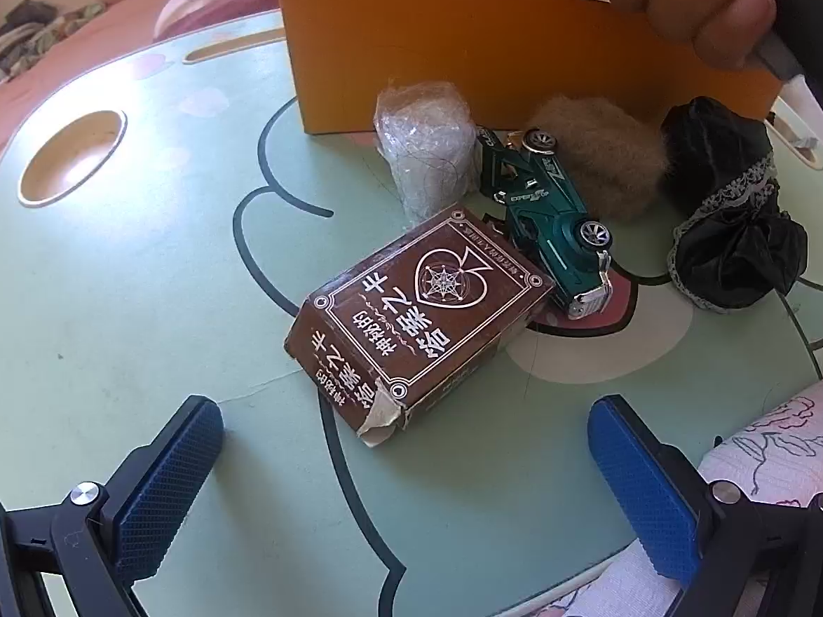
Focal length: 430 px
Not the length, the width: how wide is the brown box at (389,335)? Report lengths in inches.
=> 1.6 inches
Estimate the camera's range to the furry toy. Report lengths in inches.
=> 5.4 inches
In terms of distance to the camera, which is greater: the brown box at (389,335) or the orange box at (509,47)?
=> the orange box
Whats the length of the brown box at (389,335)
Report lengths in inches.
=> 2.6 inches
